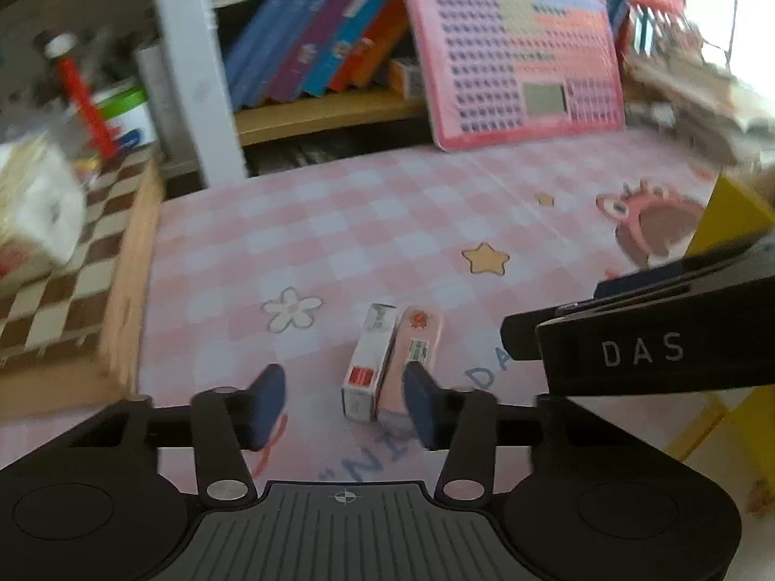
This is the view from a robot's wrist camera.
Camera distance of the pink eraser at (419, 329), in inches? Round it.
The camera is 8 in from the pink eraser at (419, 329).
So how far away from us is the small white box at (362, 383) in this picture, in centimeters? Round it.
Maybe 18 cm.
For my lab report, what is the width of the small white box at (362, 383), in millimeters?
About 16 mm, judging by the image.
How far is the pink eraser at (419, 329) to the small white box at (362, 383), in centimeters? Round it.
My estimate is 5 cm.
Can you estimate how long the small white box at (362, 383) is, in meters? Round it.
Around 0.06 m long.
